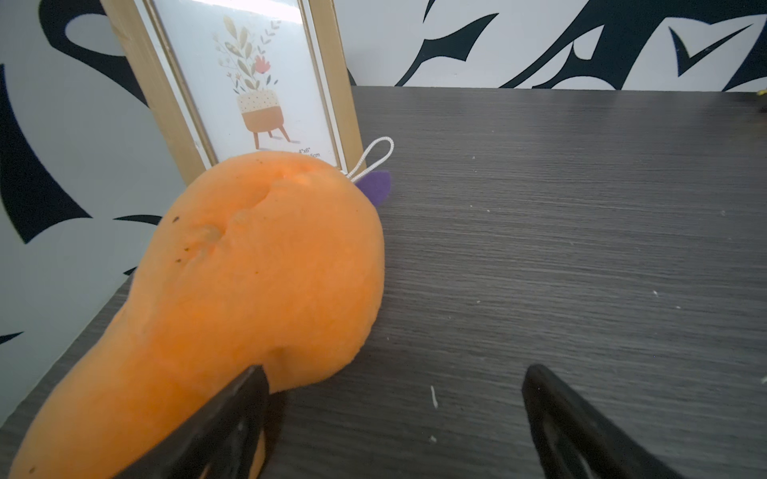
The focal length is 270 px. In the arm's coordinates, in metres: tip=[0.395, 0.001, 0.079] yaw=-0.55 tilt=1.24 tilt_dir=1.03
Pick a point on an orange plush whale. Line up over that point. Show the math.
Orange plush whale: at (259, 280)
Where the gripper would land: (396, 423)
Gap right in the image ≈ -0.050 m
Gap up in the image ≈ 0.029 m
Image right, in the arm's axes = (cos(yaw), sin(yaw)) = (cos(-0.55), sin(-0.55)) = (0.853, -0.523)
Image up, in the arm's axes = (-sin(yaw), cos(yaw)) = (0.523, 0.853)
Move = gap right × image right + gap up × image up = -0.050 × (0.853, -0.523) + 0.029 × (0.523, 0.853) = (-0.027, 0.051) m
New position = tip + move = (0.395, 0.001) + (-0.027, 0.051) = (0.368, 0.052) m
Length of the move = √((-0.027)² + 0.051²) = 0.058 m
Lined up before moving (within 0.02 m)? 0.058 ≥ 0.02, so no
